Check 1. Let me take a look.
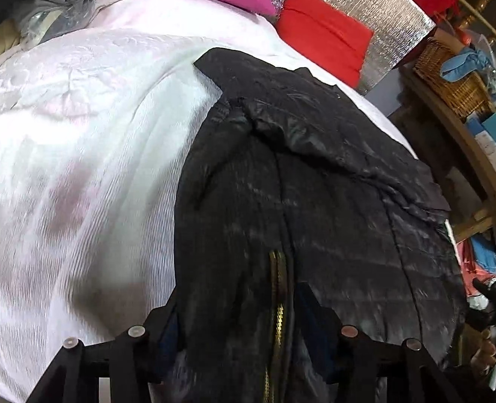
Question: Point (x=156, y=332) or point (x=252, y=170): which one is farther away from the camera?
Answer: point (x=252, y=170)

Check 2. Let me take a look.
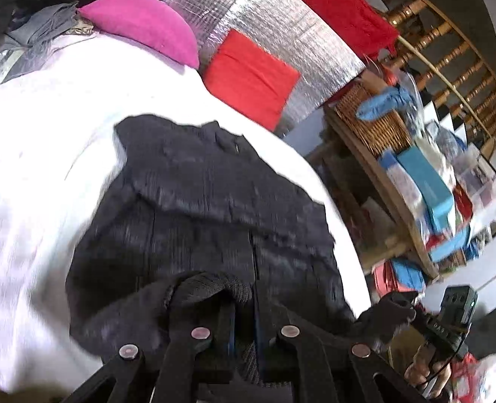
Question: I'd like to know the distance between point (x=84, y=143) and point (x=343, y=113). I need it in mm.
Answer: roughly 1007 mm

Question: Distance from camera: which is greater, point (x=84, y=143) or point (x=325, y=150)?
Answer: point (x=325, y=150)

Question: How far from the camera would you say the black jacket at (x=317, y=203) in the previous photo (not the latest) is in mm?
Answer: roughly 215 mm

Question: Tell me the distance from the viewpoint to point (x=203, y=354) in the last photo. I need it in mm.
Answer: roughly 63 mm

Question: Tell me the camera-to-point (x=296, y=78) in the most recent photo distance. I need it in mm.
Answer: roughly 996 mm

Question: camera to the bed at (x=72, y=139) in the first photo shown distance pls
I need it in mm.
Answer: roughly 162 mm

